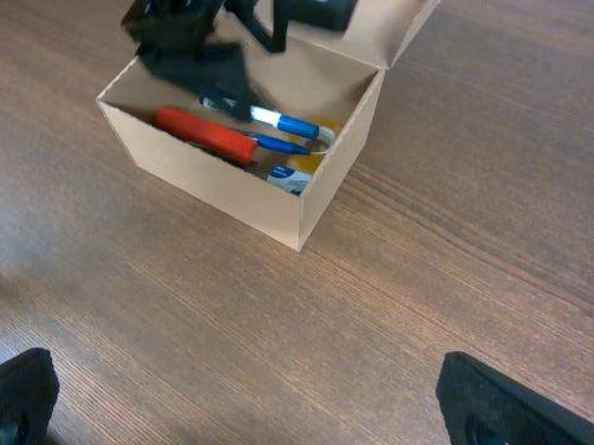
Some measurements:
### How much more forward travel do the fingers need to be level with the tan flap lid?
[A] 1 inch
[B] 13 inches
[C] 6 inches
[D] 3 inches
[B] 13 inches

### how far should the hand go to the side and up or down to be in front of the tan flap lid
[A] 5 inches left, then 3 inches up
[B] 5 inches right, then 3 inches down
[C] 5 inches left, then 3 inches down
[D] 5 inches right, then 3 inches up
[D] 5 inches right, then 3 inches up

